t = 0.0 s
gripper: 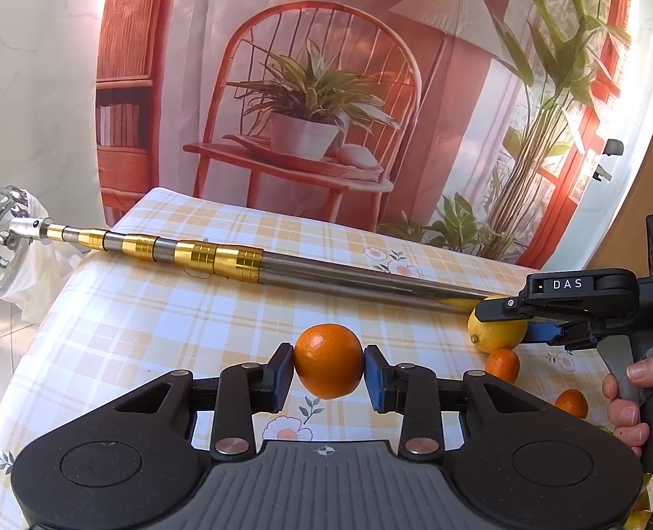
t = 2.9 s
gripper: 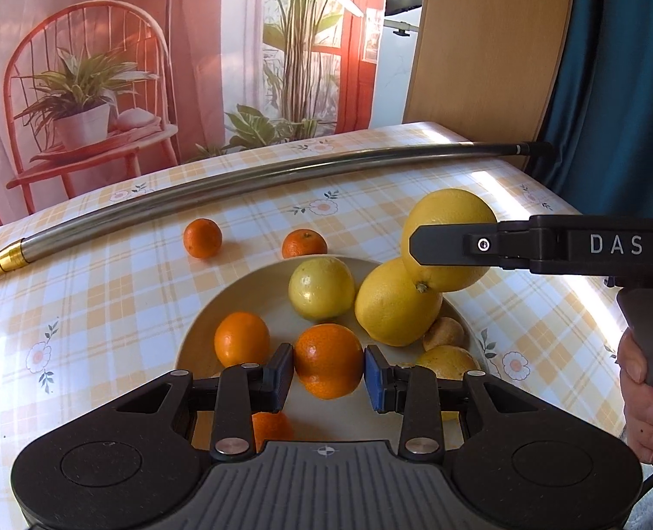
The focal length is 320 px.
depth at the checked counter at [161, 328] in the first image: 8.6 in
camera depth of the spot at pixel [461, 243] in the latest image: 5.1 in
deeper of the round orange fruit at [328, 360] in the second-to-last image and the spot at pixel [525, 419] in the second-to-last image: the round orange fruit at [328, 360] in the second-to-last image
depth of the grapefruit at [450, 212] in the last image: 6.1 in
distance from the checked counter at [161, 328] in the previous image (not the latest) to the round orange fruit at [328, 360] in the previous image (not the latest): 5.9 in
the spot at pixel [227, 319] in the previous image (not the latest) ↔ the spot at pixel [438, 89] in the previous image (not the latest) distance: 22.8 in
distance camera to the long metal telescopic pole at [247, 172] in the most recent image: 13.5 in
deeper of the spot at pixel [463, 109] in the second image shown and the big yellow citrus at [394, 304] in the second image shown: the spot at pixel [463, 109] in the second image shown
